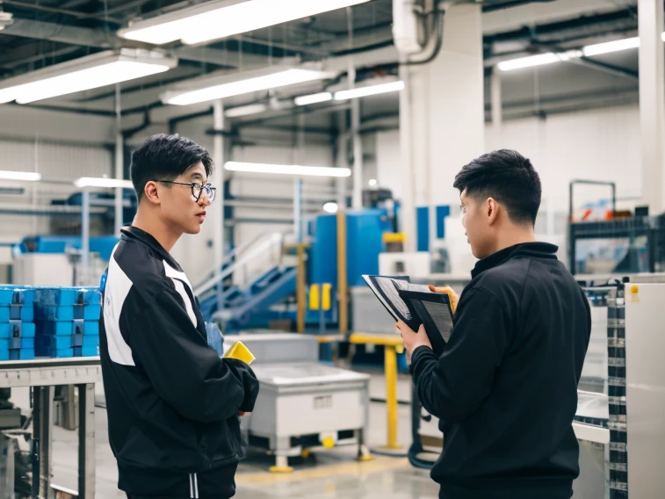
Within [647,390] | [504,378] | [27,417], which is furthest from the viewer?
[27,417]

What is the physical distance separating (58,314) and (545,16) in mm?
9591

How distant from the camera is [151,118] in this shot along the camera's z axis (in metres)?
8.88

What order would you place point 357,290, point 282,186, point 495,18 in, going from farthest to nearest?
point 282,186 > point 495,18 > point 357,290

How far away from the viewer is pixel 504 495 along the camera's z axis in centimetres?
206

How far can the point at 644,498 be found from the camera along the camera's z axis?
145 inches

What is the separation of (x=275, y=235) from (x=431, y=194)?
8.46 metres

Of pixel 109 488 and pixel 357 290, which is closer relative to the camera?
pixel 109 488

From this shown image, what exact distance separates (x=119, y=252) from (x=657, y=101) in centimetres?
714

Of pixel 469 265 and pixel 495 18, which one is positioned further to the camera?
pixel 495 18

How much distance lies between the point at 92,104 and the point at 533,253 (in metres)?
6.75

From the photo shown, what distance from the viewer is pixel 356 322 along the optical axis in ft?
27.6

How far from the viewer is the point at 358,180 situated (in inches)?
686

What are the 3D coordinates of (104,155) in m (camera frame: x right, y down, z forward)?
(-2.21, -0.91, 8.10)

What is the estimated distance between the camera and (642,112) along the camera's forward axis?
814cm

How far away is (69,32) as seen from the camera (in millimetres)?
8129

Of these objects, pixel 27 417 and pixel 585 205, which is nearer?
pixel 27 417

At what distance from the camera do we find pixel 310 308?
37.7 ft

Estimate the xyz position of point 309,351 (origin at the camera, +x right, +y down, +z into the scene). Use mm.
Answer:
(-211, 939, 7752)

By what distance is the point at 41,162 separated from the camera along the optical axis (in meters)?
7.62

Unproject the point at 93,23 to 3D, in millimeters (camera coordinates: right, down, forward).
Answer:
(-2494, -2362, 8726)

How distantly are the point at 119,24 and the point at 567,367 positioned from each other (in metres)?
9.16

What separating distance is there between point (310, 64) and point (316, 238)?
13.5 ft
